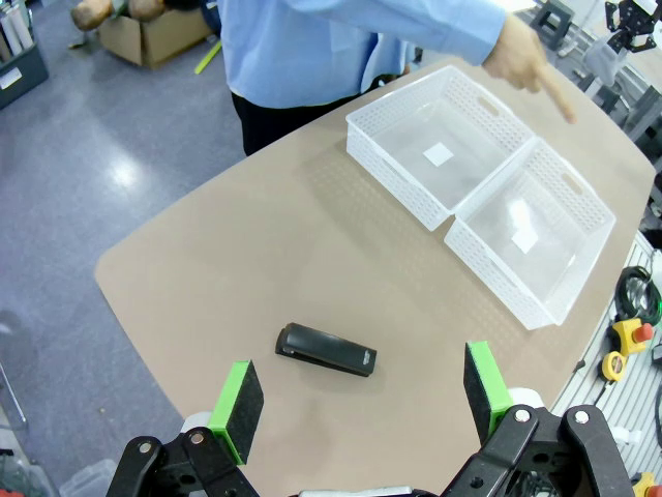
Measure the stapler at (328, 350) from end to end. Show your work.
Actual size ≈ 11.7 cm
Opposite edges: (279, 336), (374, 363)
Size in the image = √((374 − 279)² + (363 − 336)²) = 99 px
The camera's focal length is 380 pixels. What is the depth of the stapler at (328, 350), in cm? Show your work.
Depth = focal length × actual size ÷ size in the image = 380 × 11.7 ÷ 99 = 44.9 cm
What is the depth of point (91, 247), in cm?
138.9
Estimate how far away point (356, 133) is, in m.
0.534
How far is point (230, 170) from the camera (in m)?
0.555
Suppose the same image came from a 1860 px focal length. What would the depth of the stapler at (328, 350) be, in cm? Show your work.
Depth = focal length × actual size ÷ size in the image = 1860 × 11.7 ÷ 99 = 219.8 cm
